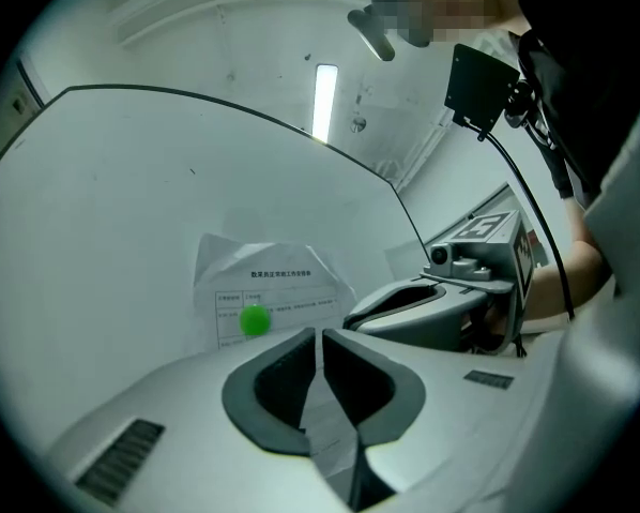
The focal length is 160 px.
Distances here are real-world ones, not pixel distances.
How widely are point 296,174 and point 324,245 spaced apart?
6.20 inches

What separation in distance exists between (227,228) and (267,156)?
177 millimetres

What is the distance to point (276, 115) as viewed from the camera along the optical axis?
169.0 centimetres

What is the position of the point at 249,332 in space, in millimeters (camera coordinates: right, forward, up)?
(-67, 141, -74)

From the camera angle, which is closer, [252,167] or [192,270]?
[192,270]

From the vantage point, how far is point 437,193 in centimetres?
239.9

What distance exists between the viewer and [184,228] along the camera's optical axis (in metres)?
0.14

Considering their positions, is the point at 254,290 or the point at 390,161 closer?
the point at 254,290

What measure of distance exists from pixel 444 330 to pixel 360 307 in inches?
2.50

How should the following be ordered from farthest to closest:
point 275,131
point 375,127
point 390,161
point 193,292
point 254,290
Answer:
point 390,161, point 375,127, point 275,131, point 254,290, point 193,292

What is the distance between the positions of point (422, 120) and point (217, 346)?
3619 millimetres

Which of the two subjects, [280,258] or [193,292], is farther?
[280,258]

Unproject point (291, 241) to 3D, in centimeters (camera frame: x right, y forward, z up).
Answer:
(-3.9, 21.7, 2.0)

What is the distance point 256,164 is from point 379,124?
2923mm

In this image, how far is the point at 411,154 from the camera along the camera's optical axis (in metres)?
2.11

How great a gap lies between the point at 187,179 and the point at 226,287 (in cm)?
14.7

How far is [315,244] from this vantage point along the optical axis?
0.793 feet

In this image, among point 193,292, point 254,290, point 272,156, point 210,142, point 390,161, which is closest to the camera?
point 193,292

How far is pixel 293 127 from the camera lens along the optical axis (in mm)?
366

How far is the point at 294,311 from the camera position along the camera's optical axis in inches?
7.05

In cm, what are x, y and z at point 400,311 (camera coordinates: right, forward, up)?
(5.4, 9.9, -3.7)

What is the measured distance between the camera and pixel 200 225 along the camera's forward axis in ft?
0.49

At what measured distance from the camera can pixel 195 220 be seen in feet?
0.49
